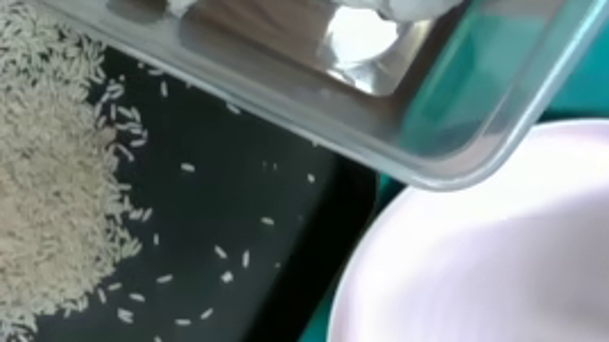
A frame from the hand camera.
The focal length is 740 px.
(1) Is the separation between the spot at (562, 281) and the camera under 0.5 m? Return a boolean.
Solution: True
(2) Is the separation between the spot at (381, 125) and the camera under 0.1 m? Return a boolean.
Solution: False
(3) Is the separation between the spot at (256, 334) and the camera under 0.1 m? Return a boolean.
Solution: False
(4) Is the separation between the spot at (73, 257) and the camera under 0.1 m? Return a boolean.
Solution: False
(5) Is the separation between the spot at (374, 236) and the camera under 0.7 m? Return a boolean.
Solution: True
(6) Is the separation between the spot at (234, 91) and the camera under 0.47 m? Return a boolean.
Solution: True
